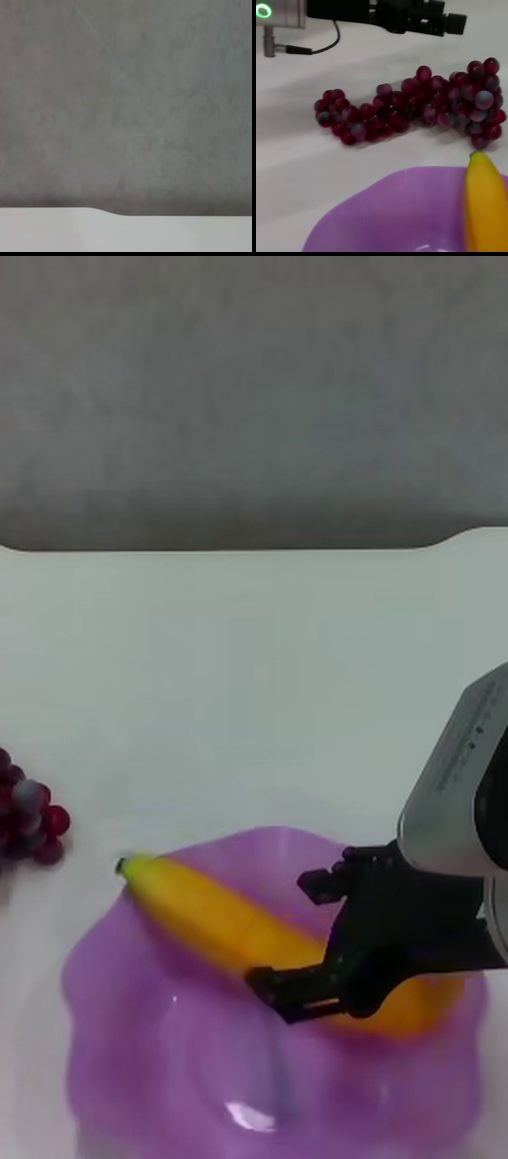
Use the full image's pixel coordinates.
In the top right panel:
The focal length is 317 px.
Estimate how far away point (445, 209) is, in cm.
27.3
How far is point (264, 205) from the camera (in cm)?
30.9
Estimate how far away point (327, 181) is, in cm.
33.0
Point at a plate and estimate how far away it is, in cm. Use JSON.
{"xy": [387, 210], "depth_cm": 26.6}
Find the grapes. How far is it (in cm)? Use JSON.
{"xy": [413, 107], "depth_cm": 37.2}
